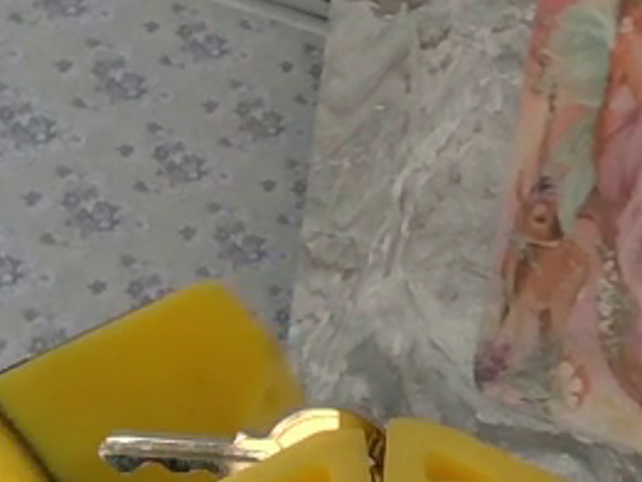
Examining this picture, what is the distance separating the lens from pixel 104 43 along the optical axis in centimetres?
81.9

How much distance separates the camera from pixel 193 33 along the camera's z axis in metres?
0.855

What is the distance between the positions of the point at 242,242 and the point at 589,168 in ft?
1.795

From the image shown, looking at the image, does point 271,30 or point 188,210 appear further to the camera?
point 271,30

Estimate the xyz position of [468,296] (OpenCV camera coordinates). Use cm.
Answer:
(8.2, 3.0, 53.9)

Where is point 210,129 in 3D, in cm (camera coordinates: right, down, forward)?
(-9.7, -10.0, 84.7)

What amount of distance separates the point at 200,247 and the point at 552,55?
515mm

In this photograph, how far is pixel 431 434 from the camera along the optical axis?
90mm

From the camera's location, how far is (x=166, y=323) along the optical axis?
0.491 ft

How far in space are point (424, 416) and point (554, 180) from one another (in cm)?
25.5

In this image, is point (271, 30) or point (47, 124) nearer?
point (47, 124)

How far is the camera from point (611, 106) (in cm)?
31.4

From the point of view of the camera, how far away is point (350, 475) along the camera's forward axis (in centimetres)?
8.3

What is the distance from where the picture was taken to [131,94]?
0.822m

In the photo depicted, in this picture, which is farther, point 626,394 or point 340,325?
point 340,325

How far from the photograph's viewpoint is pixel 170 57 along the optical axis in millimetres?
843

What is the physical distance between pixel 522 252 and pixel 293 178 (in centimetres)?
54.1

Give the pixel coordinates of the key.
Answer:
(220, 451)
